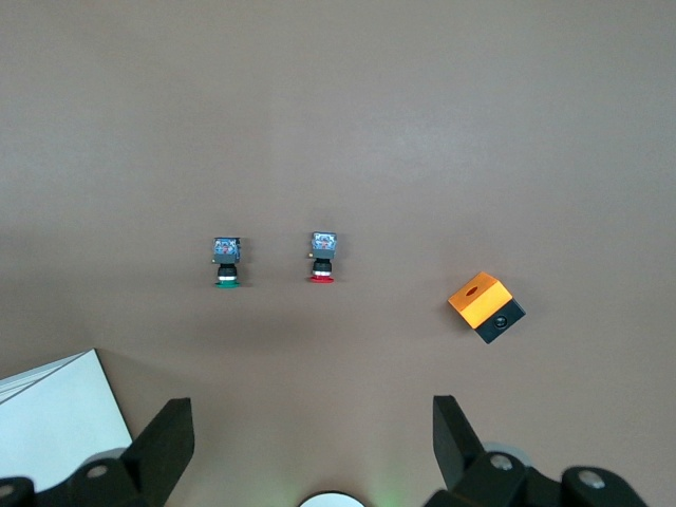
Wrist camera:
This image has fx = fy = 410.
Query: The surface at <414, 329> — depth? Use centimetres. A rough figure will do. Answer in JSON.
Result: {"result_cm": 67}
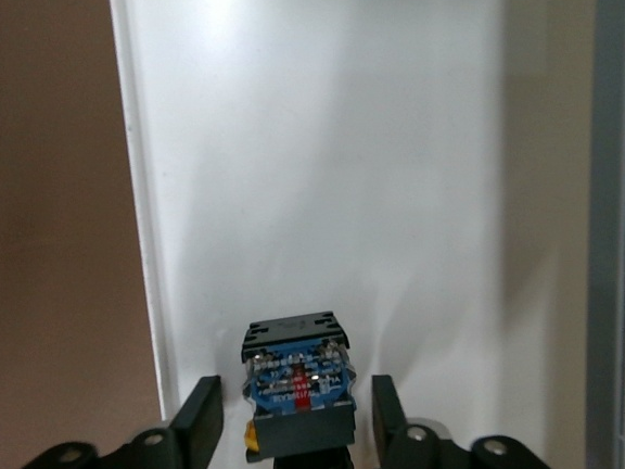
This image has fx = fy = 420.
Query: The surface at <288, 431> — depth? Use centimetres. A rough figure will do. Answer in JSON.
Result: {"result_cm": 14}
